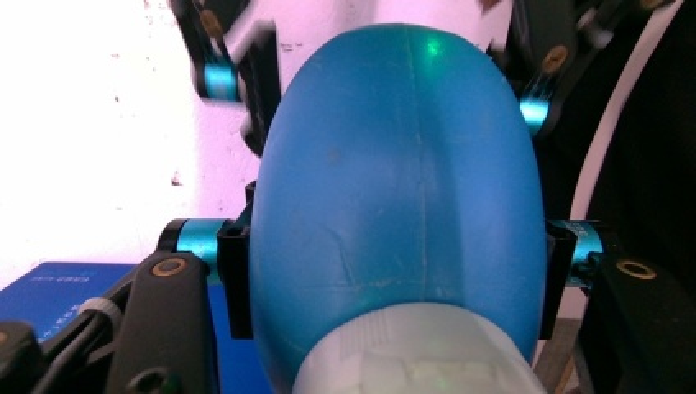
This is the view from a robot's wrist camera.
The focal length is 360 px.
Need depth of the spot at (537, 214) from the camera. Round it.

About 7 centimetres

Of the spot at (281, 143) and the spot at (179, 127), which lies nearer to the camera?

The spot at (281, 143)

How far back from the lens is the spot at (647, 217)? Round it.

About 33 centimetres

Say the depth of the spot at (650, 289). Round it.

About 7 centimetres

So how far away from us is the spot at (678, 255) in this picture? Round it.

About 32 centimetres

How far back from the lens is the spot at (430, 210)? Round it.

About 6 centimetres

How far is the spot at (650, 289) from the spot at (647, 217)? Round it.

About 35 centimetres

